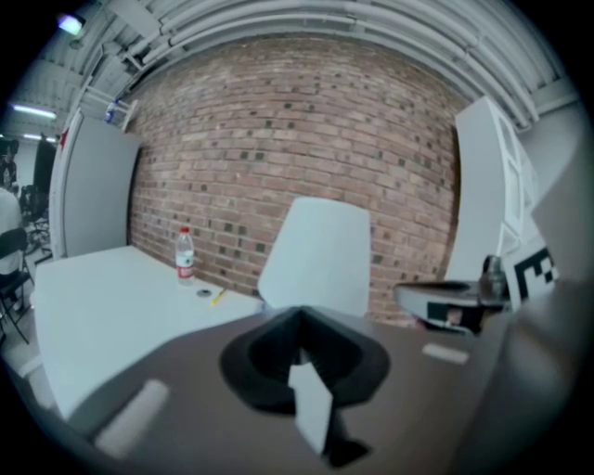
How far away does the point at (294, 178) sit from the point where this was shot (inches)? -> Looks like 22.6 in.
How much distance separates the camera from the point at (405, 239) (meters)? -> Approximately 0.561 m.
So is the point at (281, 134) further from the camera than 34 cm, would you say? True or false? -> true
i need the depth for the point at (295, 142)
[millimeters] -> Close to 555 mm.
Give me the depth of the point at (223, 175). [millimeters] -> Around 599 mm.
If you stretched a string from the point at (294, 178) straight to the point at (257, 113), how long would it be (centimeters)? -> 41.4 cm
